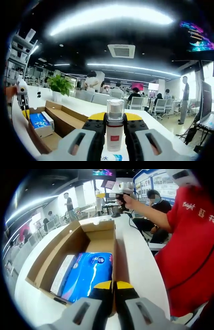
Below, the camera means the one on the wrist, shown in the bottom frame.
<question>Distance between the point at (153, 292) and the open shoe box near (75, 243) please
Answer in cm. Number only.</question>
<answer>29.2</answer>
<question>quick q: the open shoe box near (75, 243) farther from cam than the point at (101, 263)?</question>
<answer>yes</answer>
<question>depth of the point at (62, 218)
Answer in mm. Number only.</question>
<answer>3136</answer>
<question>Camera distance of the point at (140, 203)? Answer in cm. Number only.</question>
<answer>28.8</answer>
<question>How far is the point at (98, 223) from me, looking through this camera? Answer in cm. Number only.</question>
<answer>27.0</answer>
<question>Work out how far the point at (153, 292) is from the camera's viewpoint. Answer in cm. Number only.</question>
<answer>13.2</answer>
